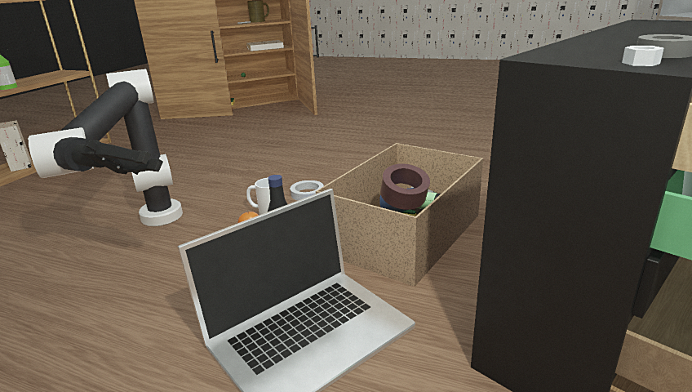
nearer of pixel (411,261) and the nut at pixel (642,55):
the nut at pixel (642,55)
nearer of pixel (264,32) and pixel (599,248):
pixel (599,248)
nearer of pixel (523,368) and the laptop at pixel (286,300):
pixel (523,368)
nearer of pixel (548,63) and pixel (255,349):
pixel (548,63)
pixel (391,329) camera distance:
87.7 centimetres
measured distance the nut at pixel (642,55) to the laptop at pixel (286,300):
73.5 centimetres
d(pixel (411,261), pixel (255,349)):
36.5 centimetres
